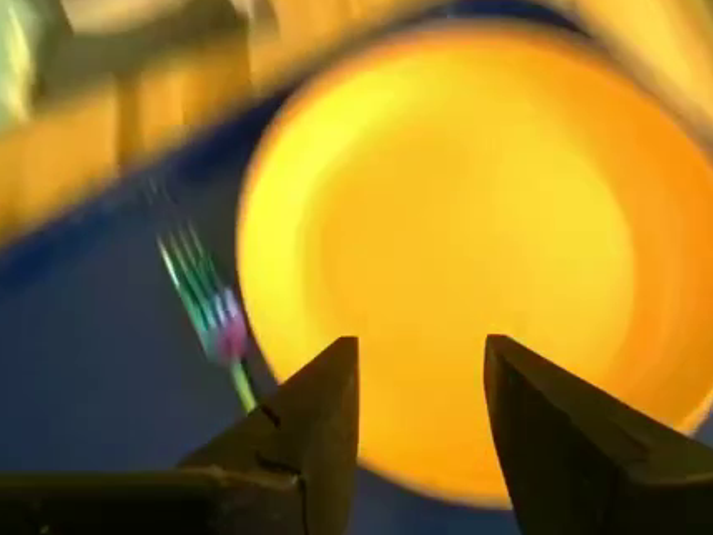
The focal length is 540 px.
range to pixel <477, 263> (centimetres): 29.3
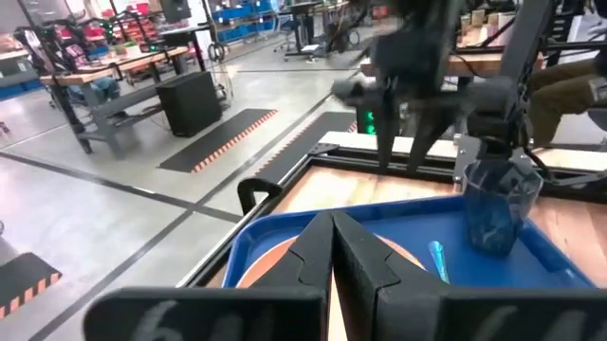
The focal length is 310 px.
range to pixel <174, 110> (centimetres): 317.7
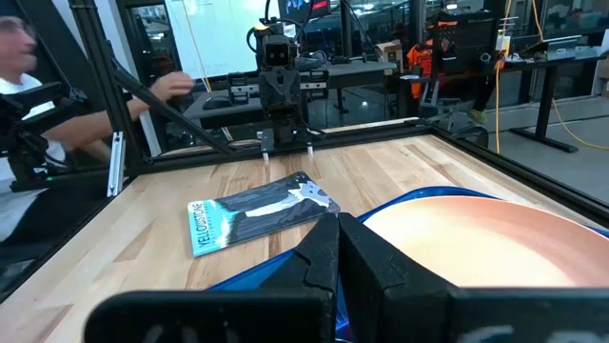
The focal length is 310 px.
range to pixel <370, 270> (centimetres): 6.6
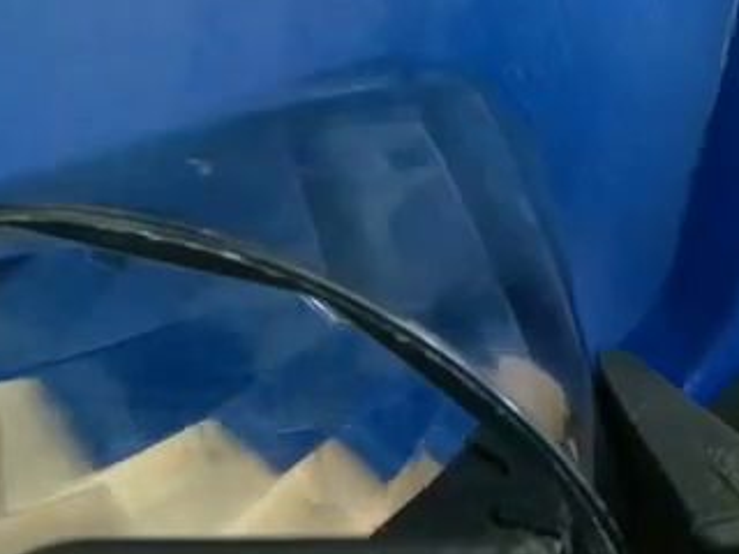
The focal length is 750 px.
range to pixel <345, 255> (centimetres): 19.2
